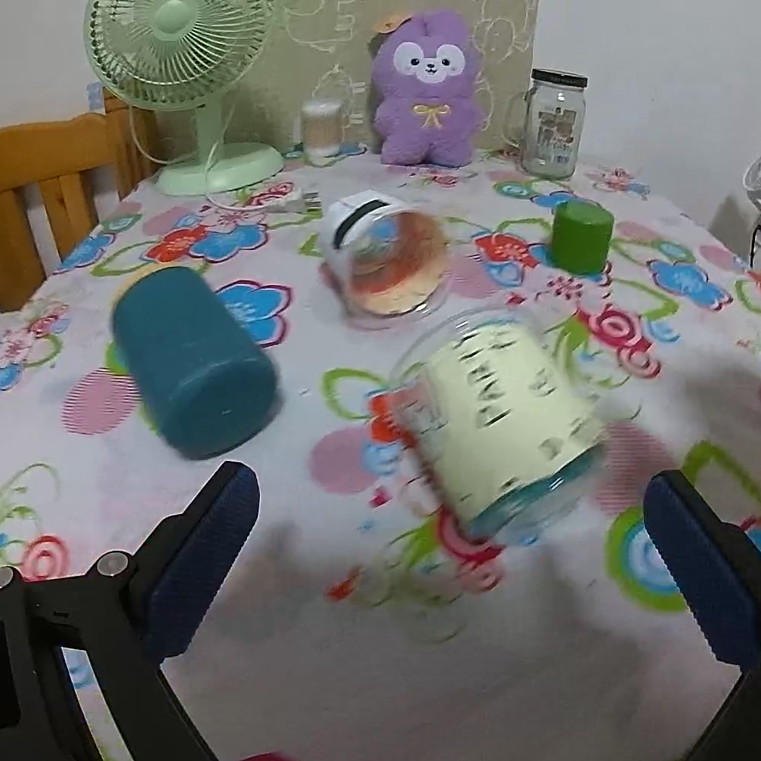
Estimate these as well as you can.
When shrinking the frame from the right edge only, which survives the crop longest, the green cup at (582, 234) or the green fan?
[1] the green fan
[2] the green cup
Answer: [1]
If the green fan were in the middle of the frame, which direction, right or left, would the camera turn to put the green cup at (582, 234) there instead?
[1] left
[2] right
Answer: [2]
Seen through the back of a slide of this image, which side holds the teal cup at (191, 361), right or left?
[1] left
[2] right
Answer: [2]
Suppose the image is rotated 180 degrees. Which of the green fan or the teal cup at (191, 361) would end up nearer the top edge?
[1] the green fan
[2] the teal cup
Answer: [2]
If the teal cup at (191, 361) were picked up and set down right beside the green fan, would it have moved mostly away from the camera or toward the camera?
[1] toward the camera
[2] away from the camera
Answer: [2]
